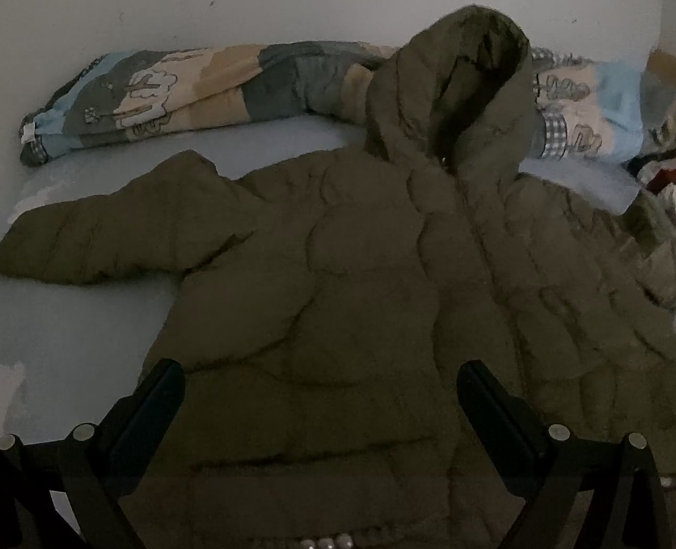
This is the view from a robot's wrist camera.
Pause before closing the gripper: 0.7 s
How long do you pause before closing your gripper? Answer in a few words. 0.7 s
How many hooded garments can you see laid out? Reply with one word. One
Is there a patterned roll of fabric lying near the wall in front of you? Yes, a patterned roll of fabric lies by the wall.
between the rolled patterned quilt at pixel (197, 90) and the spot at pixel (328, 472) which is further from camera The rolled patterned quilt at pixel (197, 90)
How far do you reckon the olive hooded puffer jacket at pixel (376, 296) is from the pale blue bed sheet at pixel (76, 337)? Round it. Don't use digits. Eleven inches
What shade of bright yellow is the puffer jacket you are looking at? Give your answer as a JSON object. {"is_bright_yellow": false, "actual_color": "dark olive green"}
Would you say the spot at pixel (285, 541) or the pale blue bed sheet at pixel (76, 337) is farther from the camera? The pale blue bed sheet at pixel (76, 337)
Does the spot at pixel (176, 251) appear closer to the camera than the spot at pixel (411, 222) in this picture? Yes
